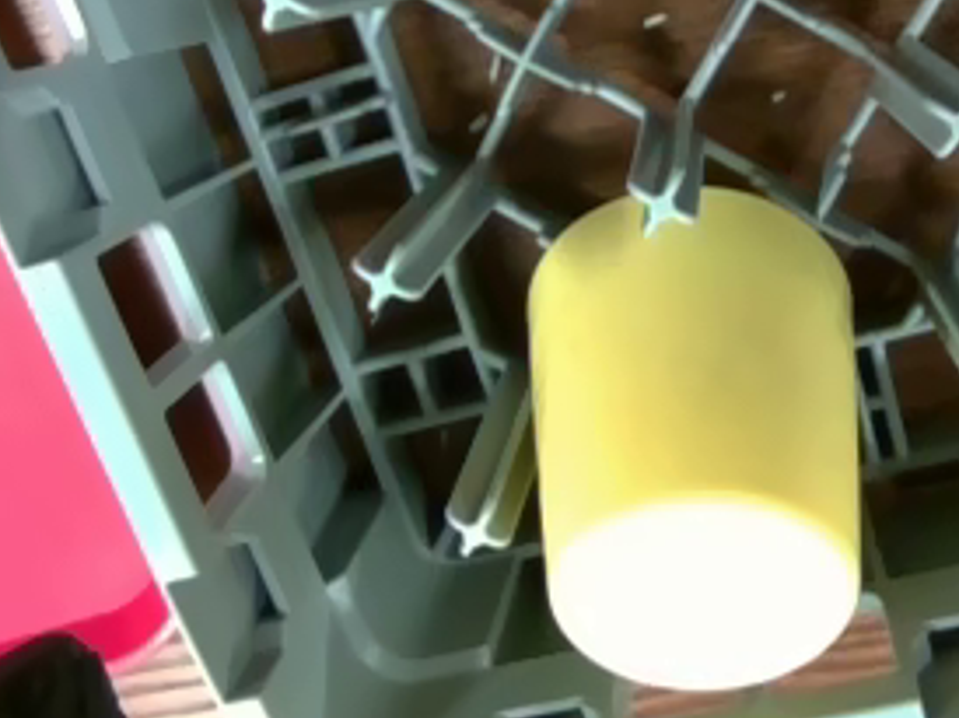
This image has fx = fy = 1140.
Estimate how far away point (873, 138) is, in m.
0.280
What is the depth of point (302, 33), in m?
0.279
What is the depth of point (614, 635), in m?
0.208
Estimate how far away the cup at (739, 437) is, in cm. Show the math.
Real size ≈ 6.3 cm
Endpoints: (538, 448), (860, 431)
Apparent size = √((860 − 538)² + (448 − 431)²) = 322 px
Distance from the camera = focal length × real size ÷ apparent size = 1140 × 6.3 ÷ 322 = 22.3 cm
